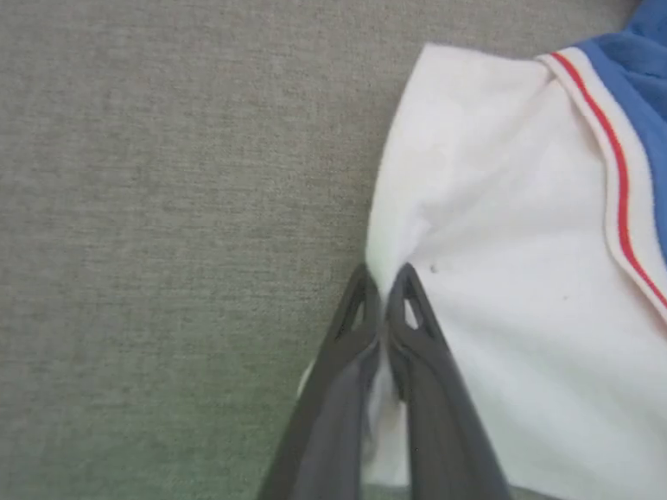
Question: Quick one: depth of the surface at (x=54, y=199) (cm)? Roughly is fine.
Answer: Around 12cm

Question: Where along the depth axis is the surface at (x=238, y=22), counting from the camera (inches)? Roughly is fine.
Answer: Around 6in

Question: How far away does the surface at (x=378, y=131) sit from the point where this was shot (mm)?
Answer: Around 137mm

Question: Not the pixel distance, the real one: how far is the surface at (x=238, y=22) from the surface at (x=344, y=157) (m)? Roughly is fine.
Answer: Around 0.06m

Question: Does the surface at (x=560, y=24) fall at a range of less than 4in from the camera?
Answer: No

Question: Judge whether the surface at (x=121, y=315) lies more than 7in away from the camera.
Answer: No

